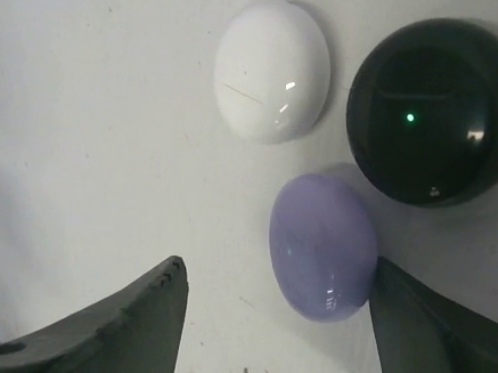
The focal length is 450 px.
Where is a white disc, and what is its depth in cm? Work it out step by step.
Pixel: (272, 58)
Edge pixels: (272, 0), (272, 143)
Apparent size = 143 - 0 = 143 px
True size ≈ 4.7 cm
Depth = focal length * true size / apparent size = 450 * 4.7 / 143 = 14.8 cm
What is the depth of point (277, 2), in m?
0.149
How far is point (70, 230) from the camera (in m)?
0.347
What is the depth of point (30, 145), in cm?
38.3
